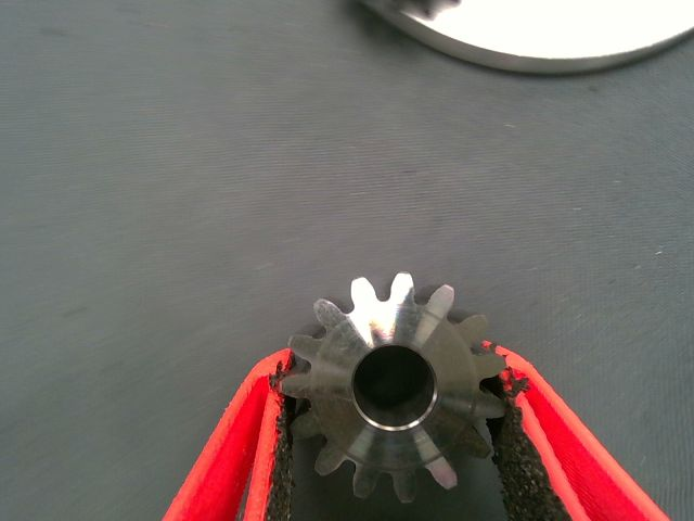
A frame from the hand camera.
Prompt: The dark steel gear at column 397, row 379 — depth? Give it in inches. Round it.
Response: ~3 inches

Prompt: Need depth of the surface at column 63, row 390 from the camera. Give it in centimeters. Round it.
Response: ~10 centimeters

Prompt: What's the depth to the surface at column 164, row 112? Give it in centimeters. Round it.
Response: ~10 centimeters

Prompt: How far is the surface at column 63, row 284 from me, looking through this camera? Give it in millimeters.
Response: ~101 millimeters

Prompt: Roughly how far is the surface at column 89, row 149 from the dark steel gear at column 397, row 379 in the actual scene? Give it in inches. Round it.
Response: ~4 inches

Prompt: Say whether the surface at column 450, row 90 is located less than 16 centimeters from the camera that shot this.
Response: yes

